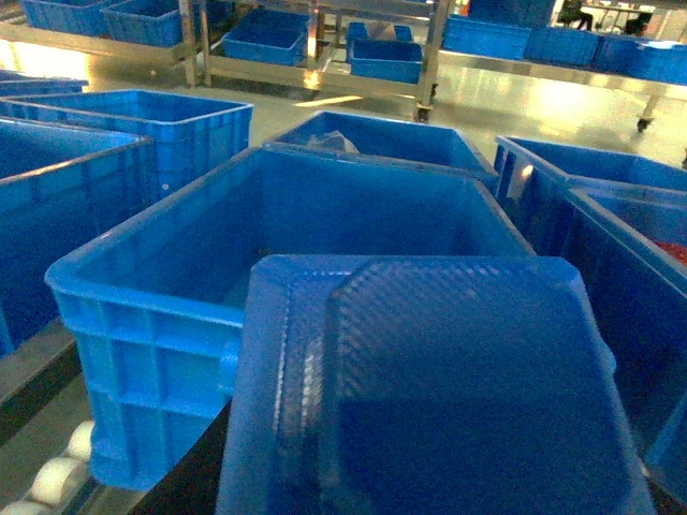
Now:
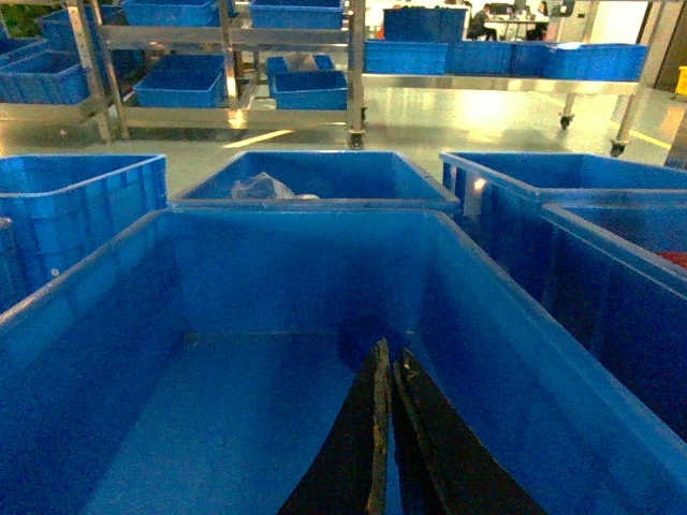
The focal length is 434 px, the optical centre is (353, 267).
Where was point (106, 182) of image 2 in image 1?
[210, 121]
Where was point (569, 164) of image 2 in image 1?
[619, 163]
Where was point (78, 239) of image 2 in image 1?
[184, 163]
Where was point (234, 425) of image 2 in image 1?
hidden
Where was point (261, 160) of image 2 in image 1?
[333, 120]
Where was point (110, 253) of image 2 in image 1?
[226, 170]
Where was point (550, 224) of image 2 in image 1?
[571, 206]
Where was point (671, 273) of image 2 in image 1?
[642, 244]
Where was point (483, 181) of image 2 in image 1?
[531, 168]
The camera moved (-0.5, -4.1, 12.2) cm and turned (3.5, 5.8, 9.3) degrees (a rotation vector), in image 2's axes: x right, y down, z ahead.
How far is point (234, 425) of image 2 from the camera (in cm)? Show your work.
In image 1: hidden, so can't triangulate
Depth ≈ 39.5 cm
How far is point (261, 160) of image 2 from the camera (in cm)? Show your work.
In image 1: (333, 120)
Lens distortion: small
With the camera's turn undone = (333, 120) rotated by (-3.5, -5.8, -9.3) degrees = (268, 156)
Shift in x = 268 - 261 = 7 px, too small to triangulate
Depth ≈ 92.9 cm
